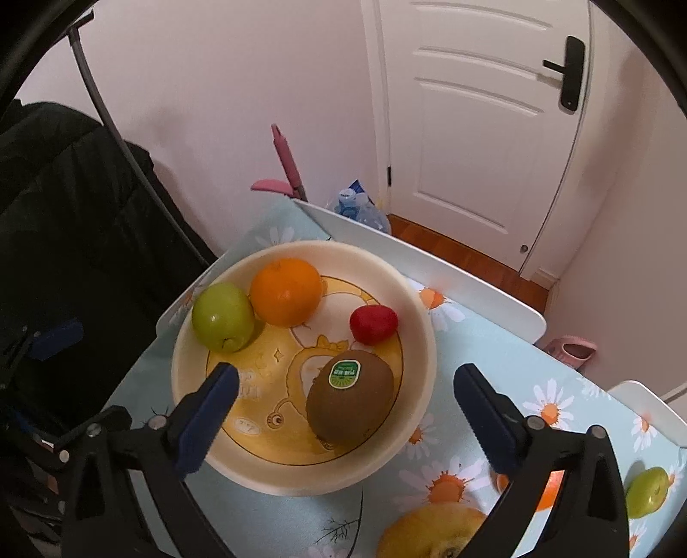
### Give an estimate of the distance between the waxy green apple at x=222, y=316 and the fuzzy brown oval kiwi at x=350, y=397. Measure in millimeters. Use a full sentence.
In the real scene, the waxy green apple at x=222, y=316 and the fuzzy brown oval kiwi at x=350, y=397 are separated by 106 mm, point to point.

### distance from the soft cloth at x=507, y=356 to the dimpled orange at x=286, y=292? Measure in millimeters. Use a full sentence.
The distance separating the soft cloth at x=507, y=356 and the dimpled orange at x=286, y=292 is roughly 180 mm.

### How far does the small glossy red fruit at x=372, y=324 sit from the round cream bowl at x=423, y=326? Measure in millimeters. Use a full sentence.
Measured point to point, the round cream bowl at x=423, y=326 and the small glossy red fruit at x=372, y=324 are 35 mm apart.

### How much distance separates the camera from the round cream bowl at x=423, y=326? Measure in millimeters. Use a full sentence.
The depth at the round cream bowl at x=423, y=326 is 171 mm.

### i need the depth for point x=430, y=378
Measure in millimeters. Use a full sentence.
Relative to the camera, point x=430, y=378 sits at a depth of 150 mm.

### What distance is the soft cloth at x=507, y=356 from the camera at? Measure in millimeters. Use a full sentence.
The image puts the soft cloth at x=507, y=356 at a depth of 178 mm.

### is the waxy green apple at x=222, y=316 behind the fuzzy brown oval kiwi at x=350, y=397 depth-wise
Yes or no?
Yes.

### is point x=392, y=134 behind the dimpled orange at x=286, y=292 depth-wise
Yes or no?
Yes.

